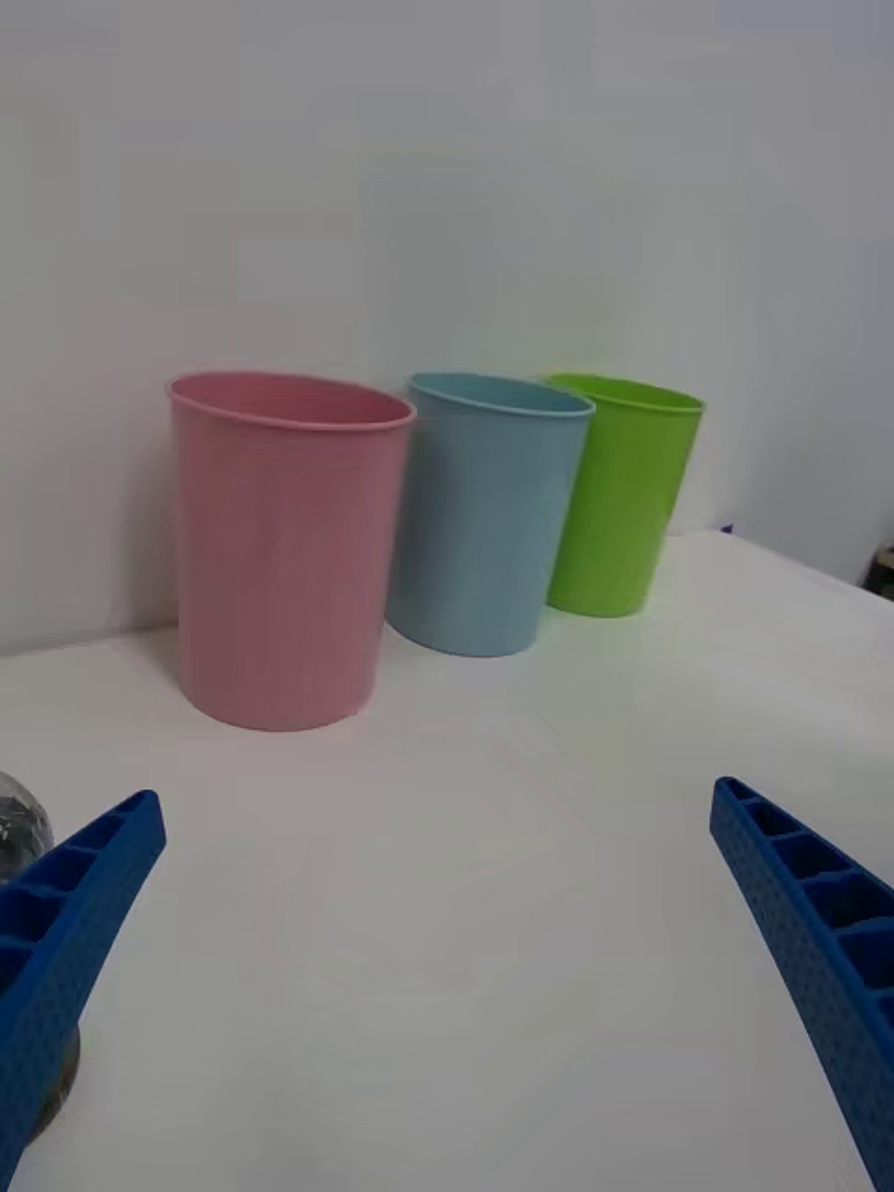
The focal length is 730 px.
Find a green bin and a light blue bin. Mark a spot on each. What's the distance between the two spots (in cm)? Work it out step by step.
Green bin: pixel (634, 457), depth ~ 68.7 cm
Light blue bin: pixel (488, 487), depth ~ 59.0 cm
Offset across the image ~ 14.9 cm
Depth offset = 68.7 - 59.0 = 9.7 cm
Distance = sqrt(offset across the image**2 + depth offset**2) = sqrt(14.9**2 + 9.7**2) = 17.8 cm
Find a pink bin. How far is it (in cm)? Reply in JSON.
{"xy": [284, 518], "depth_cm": 45.4}
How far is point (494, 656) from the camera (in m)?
0.67
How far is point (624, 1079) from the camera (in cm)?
31.3
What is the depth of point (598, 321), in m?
0.77
